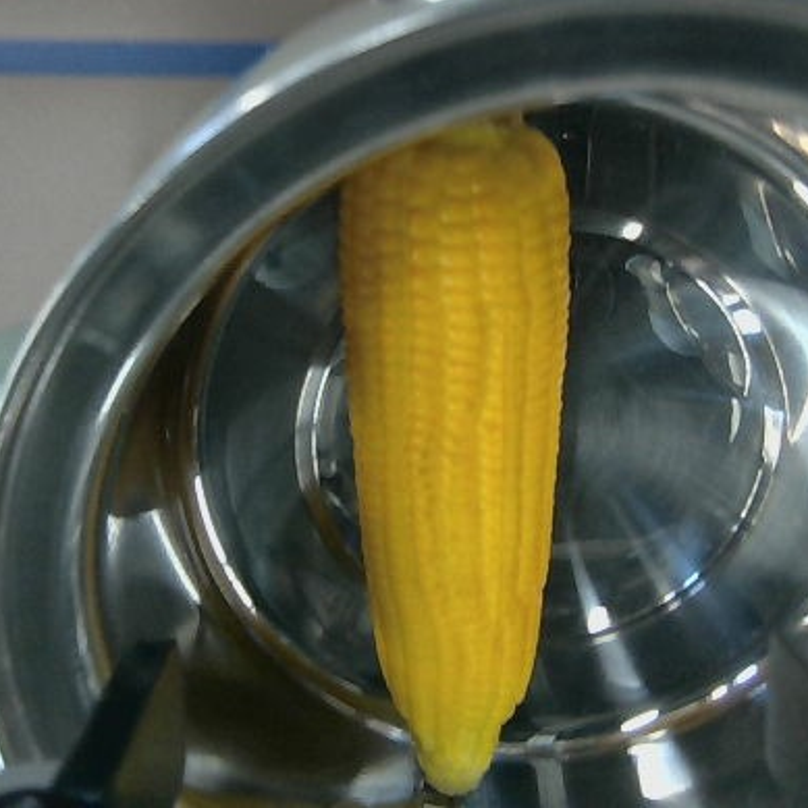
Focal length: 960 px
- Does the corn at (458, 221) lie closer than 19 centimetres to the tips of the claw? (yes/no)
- Yes
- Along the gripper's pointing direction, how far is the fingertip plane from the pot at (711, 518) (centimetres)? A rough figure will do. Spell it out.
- Eleven centimetres
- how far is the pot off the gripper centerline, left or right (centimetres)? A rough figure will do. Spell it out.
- Eight centimetres to the right
